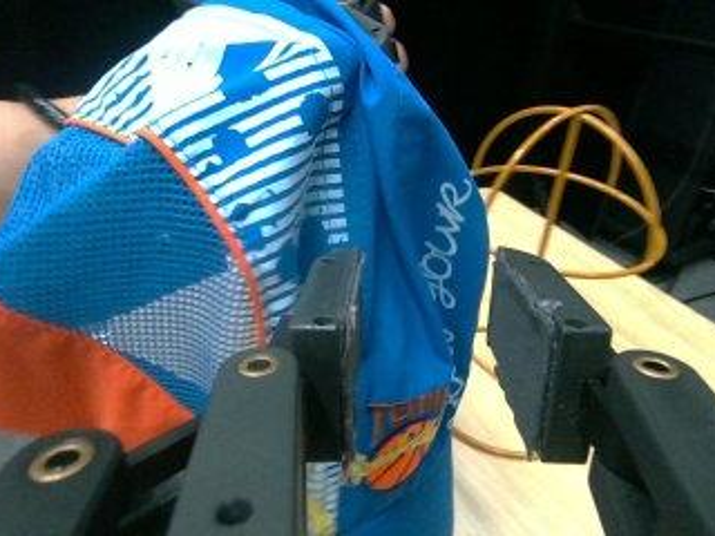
Prompt: How far into the scene is the table at (691, 336), counting from the camera?
Response: 51.2 centimeters.

Prompt: How far into the scene is the cap at (231, 168), counting from the camera?
Response: 12.6 centimeters.

Prompt: How far into the scene is pixel (506, 30), counting from the camera?
Response: 135.9 centimeters.

Prompt: How far into the scene is pixel (202, 41), counting from the camera?
Response: 13.2 centimeters.

Prompt: How far into the scene is pixel (535, 34), counting from the camera?
Response: 138.9 centimeters.

Prompt: How far into the scene is pixel (175, 81), counting from the camera?
Response: 12.9 centimeters.

Prompt: what is distance of pixel (575, 434) to the camera
Response: 7.8 centimeters.

Prompt: From this vantage point, how far off is pixel (153, 284)?
Response: 13.6 centimeters.

